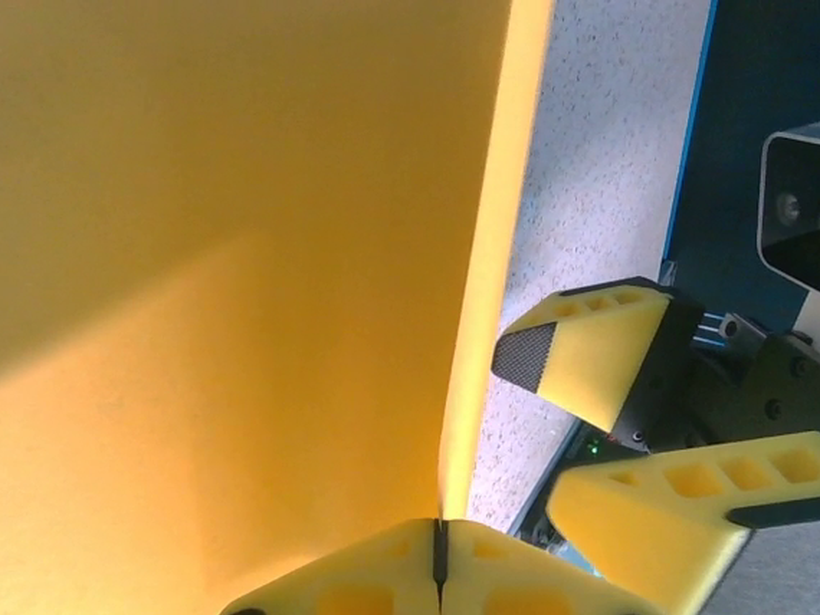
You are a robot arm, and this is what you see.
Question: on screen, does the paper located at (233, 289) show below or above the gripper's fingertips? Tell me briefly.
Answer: The paper located at (233, 289) appears above the gripper's fingertips in the picture.

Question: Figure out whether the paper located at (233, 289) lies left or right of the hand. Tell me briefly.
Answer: Left, judging by the image.

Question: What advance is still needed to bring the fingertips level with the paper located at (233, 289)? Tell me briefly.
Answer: Roughly 4.7 cm ahead of the tips.

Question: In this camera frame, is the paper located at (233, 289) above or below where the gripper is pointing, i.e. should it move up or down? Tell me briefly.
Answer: Up from the camera's view.

